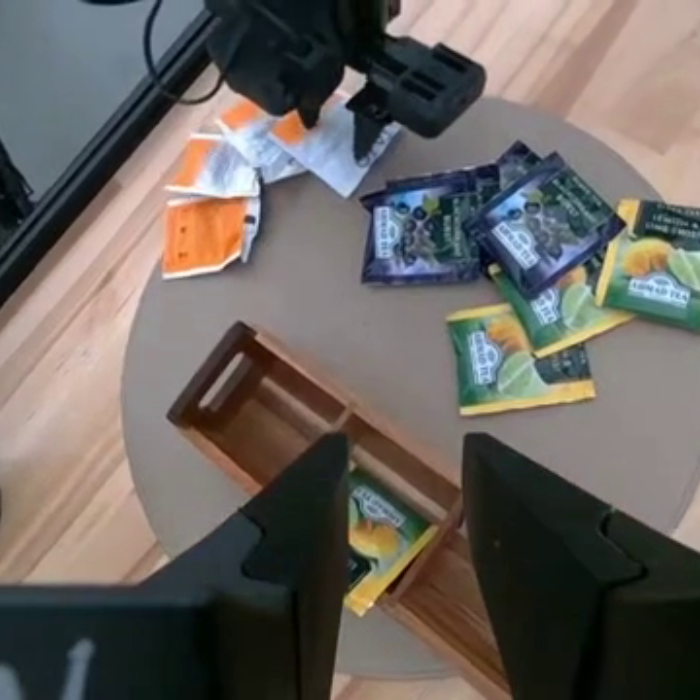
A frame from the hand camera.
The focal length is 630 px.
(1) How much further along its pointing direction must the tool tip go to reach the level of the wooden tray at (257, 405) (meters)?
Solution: Still 0.270 meters.
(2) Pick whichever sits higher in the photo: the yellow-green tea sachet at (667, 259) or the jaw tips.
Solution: The yellow-green tea sachet at (667, 259) is higher in the photo.
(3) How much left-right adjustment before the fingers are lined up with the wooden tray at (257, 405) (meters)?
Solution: Looks like 0.071 meters left.
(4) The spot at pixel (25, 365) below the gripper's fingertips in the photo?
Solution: No.
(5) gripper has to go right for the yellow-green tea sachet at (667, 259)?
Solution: Yes.
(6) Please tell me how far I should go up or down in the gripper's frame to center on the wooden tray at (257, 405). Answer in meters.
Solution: You'd move 0.112 meters down.
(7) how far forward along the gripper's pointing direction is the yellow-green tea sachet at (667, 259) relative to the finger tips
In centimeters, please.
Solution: 26.2 centimeters.
